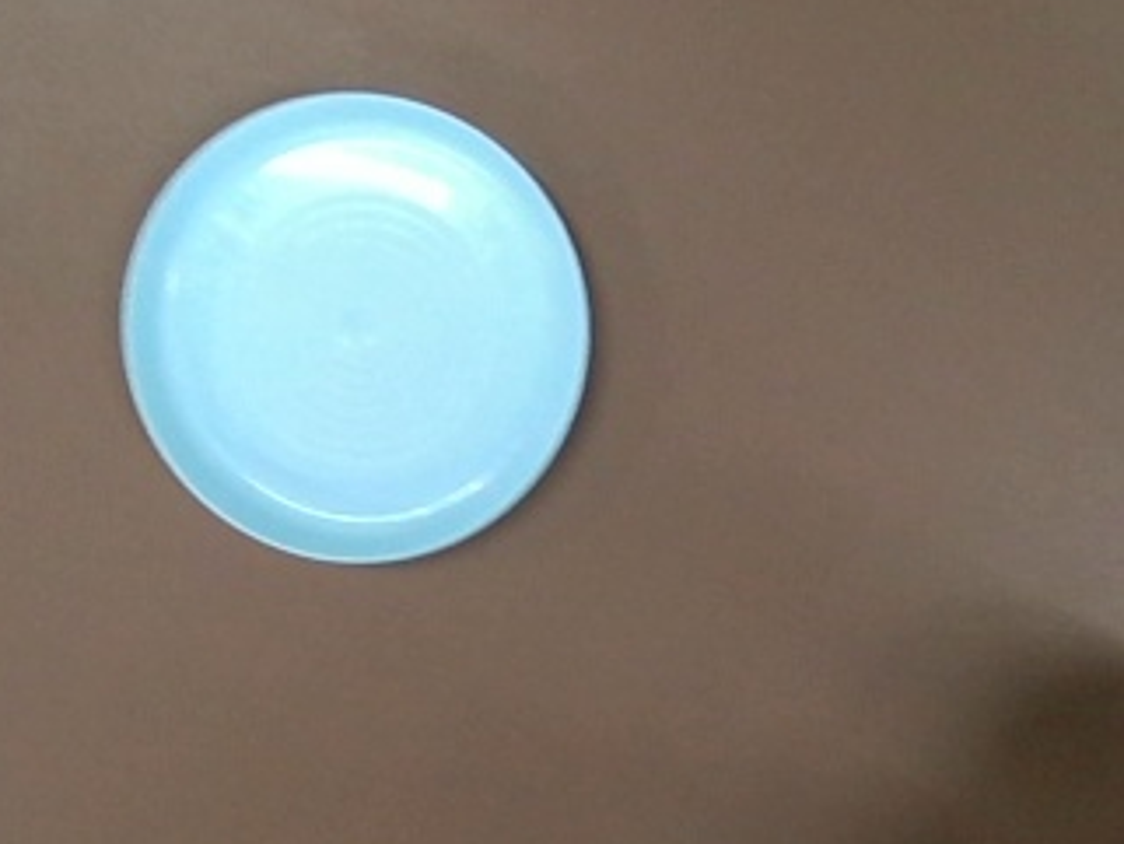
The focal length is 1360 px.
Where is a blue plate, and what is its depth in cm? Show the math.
Position in the image: (355, 320)
Opposite edges: (187, 159), (524, 496)
Size in pixels = √((524 - 187)² + (496 - 159)²) = 477 px
Real size ≈ 18.9 cm
Distance from the camera = focal length × real size / size in pixels = 1360 × 18.9 / 477 = 53.9 cm
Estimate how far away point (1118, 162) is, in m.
0.534
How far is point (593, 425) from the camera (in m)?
0.559
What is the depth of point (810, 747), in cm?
57.3
